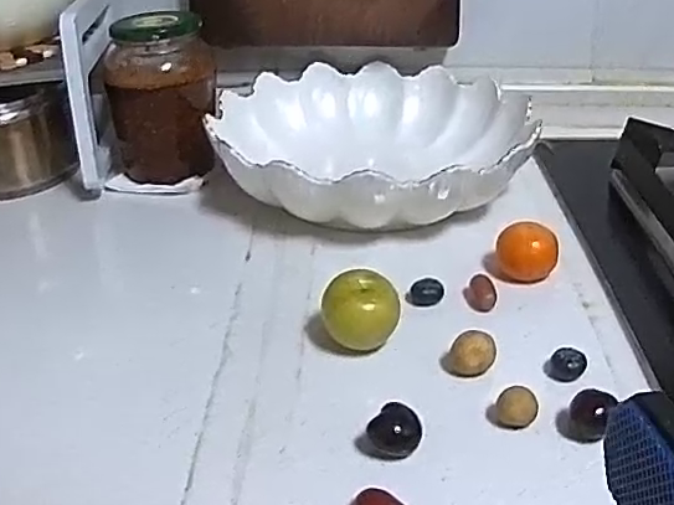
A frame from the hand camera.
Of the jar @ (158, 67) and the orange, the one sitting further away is the jar.
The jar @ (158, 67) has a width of 9.4 cm.
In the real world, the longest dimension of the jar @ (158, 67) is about 15.5 cm.
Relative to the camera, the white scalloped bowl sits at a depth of 72.7 cm.
